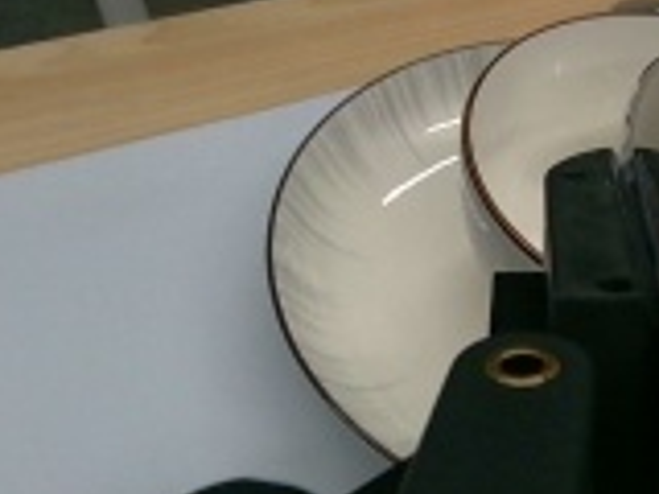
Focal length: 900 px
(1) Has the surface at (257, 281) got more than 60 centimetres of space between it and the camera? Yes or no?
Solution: no
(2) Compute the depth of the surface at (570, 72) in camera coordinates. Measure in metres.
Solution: About 0.238 metres from the camera.
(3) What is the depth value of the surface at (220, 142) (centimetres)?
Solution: The camera is 32.2 centimetres from the surface at (220, 142).
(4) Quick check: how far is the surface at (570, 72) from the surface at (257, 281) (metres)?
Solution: Roughly 0.112 metres in a straight line.
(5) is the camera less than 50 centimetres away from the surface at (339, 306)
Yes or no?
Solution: yes
